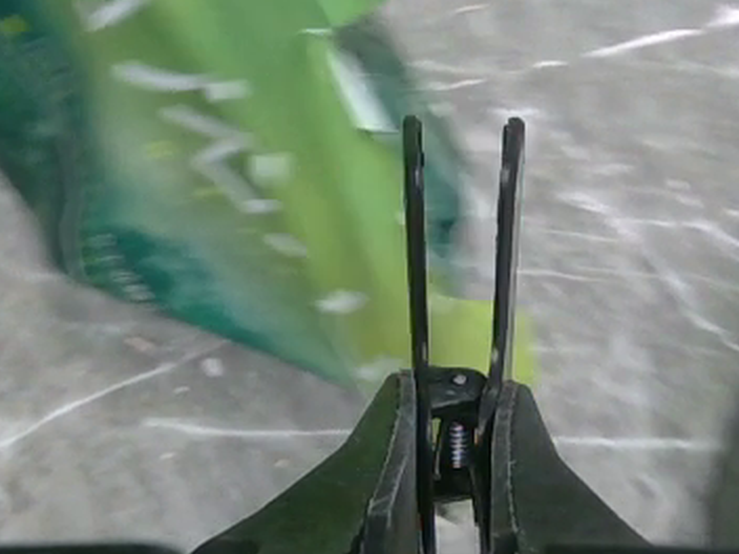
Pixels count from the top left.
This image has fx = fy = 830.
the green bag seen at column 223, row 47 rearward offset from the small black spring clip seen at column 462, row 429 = 1.1 inches.
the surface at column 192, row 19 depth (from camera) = 6.2 inches.
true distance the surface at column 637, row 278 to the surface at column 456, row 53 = 5.2 inches.
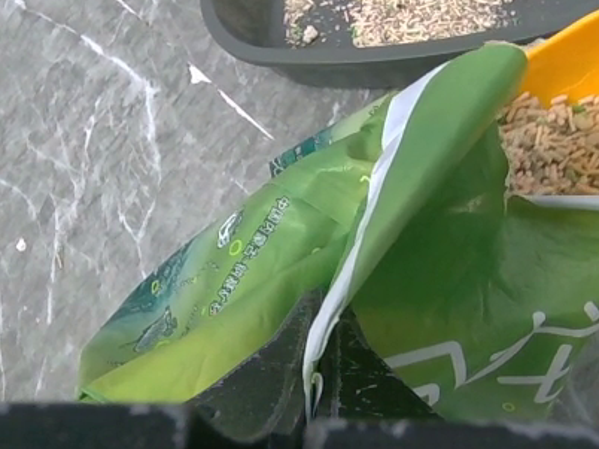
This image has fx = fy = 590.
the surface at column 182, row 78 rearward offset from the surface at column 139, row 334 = 9.4 inches.
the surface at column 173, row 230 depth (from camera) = 15.4 inches.
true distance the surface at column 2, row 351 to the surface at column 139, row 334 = 11.1 inches.
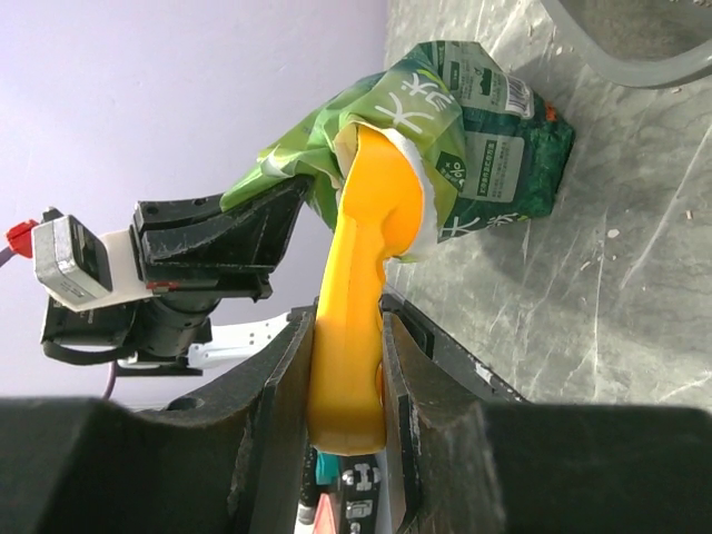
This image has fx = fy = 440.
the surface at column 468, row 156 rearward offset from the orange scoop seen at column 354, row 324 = 6.1 inches.
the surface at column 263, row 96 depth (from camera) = 31.0 inches.
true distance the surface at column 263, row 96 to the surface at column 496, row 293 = 23.7 inches.
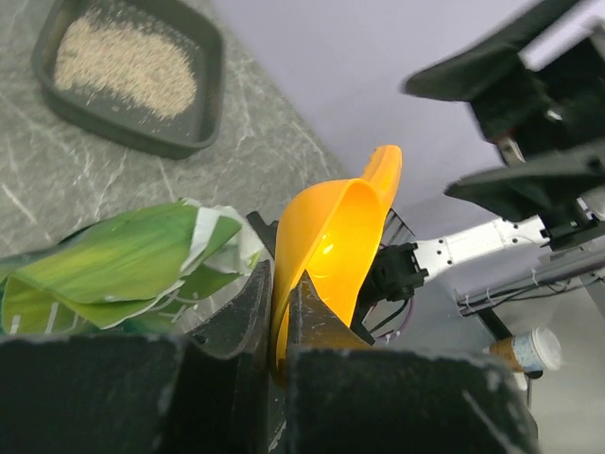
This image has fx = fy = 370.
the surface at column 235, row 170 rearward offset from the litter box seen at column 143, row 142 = 5.1 inches.
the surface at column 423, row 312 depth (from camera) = 31.6 inches.
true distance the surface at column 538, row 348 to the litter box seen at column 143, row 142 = 33.5 inches.
